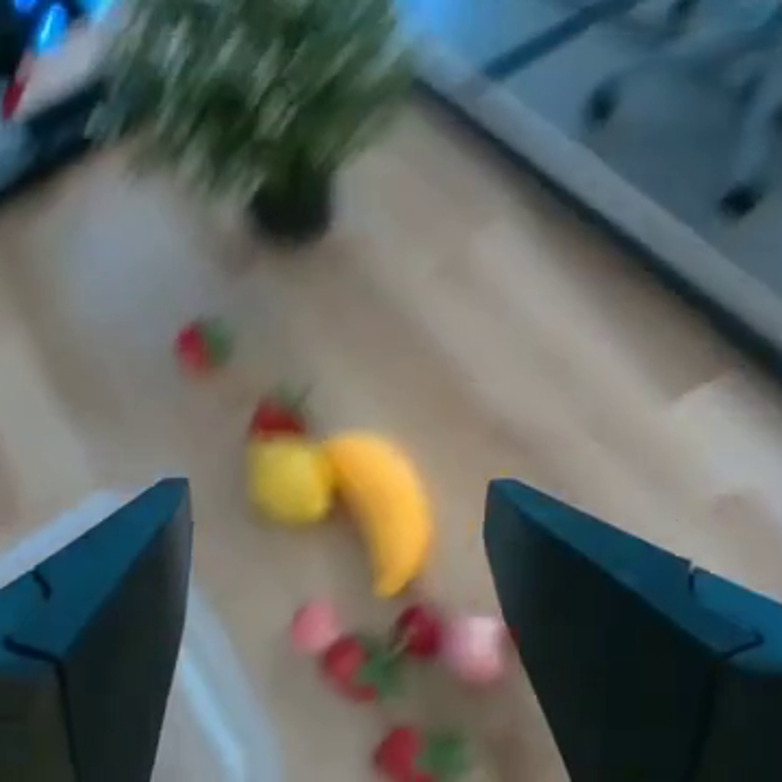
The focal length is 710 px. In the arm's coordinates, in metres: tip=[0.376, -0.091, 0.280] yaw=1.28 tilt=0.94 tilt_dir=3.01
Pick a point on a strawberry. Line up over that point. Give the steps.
Strawberry: at (431, 750)
Spot straight below the gripper: (436, 732)
Offset right in the image ≈ -0.002 m
Offset up in the image ≈ -0.009 m
Image right, in the arm's axes = (cos(yaw), sin(yaw)) = (cos(1.28), sin(1.28)) = (0.287, 0.958)
Image up, in the arm's axes = (-sin(yaw), cos(yaw)) = (-0.958, 0.287)
Move = offset right * image right + offset up * image up = -0.002 * (0.287, 0.958) + (-0.009) * (-0.958, 0.287) = (0.008, -0.004) m
Target = tip + move = (0.376, -0.091) + (0.008, -0.004) = (0.384, -0.095) m
Distance to move = sqrt(0.008^2 + (-0.004)^2) = 0.009 m
Lined up before moving (within 0.02 m)? 0.009 < 0.02, so yes
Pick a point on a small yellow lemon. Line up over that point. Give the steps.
Small yellow lemon: at (289, 470)
Spot straight below the gripper: (436, 732)
Offset right in the image ≈ -0.065 m
Offset up in the image ≈ 0.129 m
Image right, in the arm's axes = (cos(yaw), sin(yaw)) = (cos(1.28), sin(1.28)) = (0.287, 0.958)
Image up, in the arm's axes = (-sin(yaw), cos(yaw)) = (-0.958, 0.287)
Move = offset right * image right + offset up * image up = -0.065 * (0.287, 0.958) + 0.129 * (-0.958, 0.287) = (-0.142, -0.025) m
Target = tip + move = (0.376, -0.091) + (-0.142, -0.025) = (0.234, -0.116) m
Distance to move = sqrt((-0.142)^2 + (-0.025)^2) = 0.144 m
Lined up before moving (within 0.02 m)? 0.144 >= 0.02, so no
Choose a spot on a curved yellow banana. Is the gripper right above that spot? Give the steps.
Curved yellow banana: at (372, 470)
Spot straight below the gripper: (436, 732)
Offset right in the image ≈ -0.021 m
Offset up in the image ≈ 0.128 m
Image right, in the arm's axes = (cos(yaw), sin(yaw)) = (cos(1.28), sin(1.28)) = (0.287, 0.958)
Image up, in the arm's axes = (-sin(yaw), cos(yaw)) = (-0.958, 0.287)
Move = offset right * image right + offset up * image up = -0.021 * (0.287, 0.958) + 0.128 * (-0.958, 0.287) = (-0.129, 0.017) m
Target = tip + move = (0.376, -0.091) + (-0.129, 0.017) = (0.247, -0.074) m
Distance to move = sqrt((-0.129)^2 + 0.017^2) = 0.130 m
Lined up (within 0.02 m)? 0.130 >= 0.02, so no
